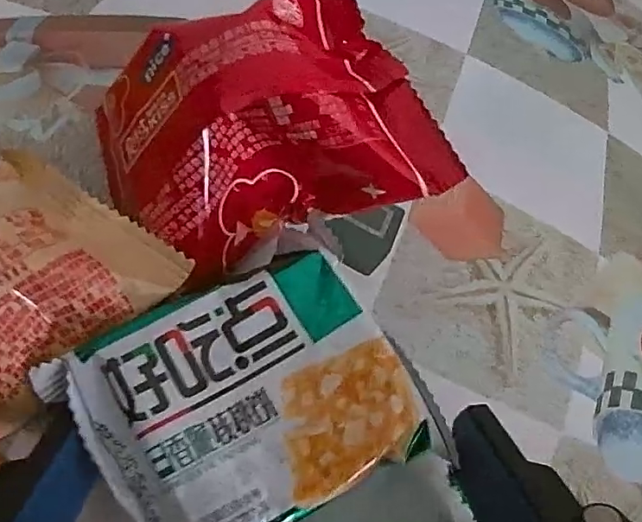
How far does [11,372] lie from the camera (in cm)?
9.3

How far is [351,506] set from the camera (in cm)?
11.9

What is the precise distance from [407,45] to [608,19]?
136mm

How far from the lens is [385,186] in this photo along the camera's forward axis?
11.4 cm

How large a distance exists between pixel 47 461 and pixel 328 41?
0.103 m

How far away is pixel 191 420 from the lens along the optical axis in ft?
0.311

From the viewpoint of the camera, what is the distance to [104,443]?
3.70 inches

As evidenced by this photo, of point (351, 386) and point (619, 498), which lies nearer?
point (351, 386)

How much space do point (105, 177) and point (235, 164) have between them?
2.06 inches

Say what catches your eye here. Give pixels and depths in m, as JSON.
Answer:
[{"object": "green-white packet", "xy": [254, 415], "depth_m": 0.097}]

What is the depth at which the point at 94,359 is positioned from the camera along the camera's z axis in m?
0.098

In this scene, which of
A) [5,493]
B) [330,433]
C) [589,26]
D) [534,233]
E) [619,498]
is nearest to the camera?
[5,493]

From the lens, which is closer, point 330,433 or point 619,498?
point 330,433

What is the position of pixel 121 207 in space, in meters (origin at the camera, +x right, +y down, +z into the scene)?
(-0.049, -0.013, 0.124)

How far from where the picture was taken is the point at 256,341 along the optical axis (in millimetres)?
104

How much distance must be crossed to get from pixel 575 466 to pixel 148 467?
0.115 meters

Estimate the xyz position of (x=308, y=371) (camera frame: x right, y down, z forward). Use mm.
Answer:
(-2, 22, 103)

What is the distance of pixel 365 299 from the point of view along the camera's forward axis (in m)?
0.141
